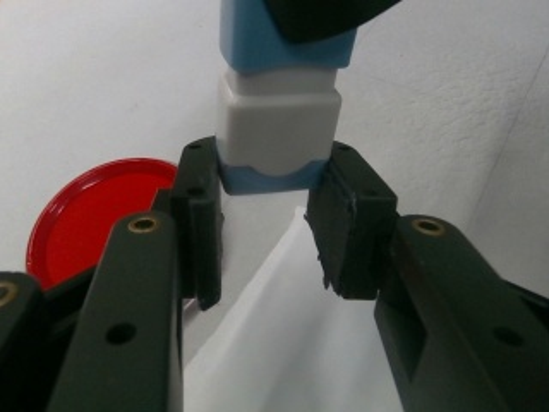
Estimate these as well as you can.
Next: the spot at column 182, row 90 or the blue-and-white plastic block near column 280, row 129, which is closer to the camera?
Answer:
the blue-and-white plastic block near column 280, row 129
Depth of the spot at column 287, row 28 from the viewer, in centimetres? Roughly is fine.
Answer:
approximately 8 centimetres
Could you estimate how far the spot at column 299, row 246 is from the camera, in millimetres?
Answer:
approximately 155 millimetres
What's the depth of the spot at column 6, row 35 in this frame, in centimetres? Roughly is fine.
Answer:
approximately 27 centimetres
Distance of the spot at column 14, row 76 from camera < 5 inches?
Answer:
no
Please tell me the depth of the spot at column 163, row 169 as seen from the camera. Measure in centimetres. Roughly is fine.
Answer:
approximately 16 centimetres
